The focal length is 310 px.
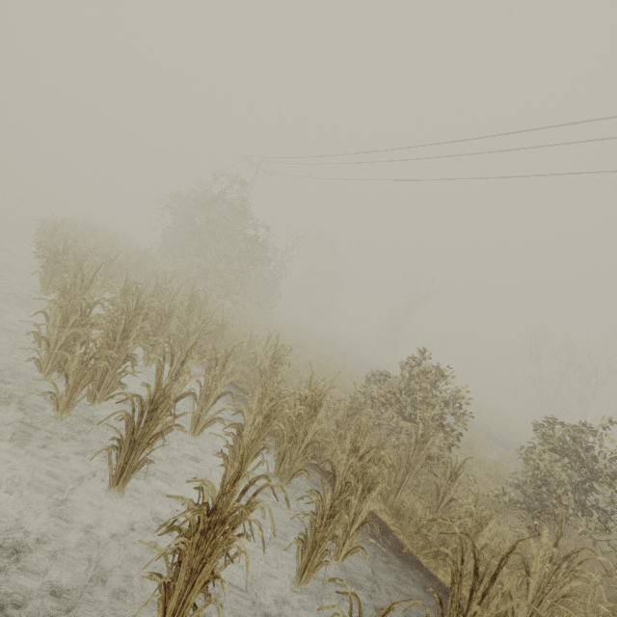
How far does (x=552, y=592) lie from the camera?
146 inches

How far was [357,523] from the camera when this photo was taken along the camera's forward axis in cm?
391

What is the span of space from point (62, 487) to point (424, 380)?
637cm

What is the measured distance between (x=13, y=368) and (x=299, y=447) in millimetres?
5019

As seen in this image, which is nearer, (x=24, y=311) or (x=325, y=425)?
(x=325, y=425)

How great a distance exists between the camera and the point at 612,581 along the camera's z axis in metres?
5.52

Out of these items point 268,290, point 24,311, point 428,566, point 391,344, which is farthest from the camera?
point 391,344

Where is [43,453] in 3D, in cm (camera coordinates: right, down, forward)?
(-329, 180, 383)

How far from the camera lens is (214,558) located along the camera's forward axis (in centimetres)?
241

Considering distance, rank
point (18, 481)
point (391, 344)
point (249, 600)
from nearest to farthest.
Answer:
point (249, 600), point (18, 481), point (391, 344)

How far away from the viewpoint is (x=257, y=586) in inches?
131

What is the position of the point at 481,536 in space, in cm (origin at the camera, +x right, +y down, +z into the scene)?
(241, 318, 430)

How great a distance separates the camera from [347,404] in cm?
611

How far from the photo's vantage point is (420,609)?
383cm

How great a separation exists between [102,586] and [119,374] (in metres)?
3.10

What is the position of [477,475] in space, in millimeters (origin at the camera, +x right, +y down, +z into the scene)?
(4752, 4698, 8664)

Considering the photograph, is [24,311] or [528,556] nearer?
[528,556]

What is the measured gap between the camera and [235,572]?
133 inches

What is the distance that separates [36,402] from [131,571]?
10.4 ft

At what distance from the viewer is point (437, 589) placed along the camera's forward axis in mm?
4238

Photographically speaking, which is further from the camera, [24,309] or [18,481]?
[24,309]
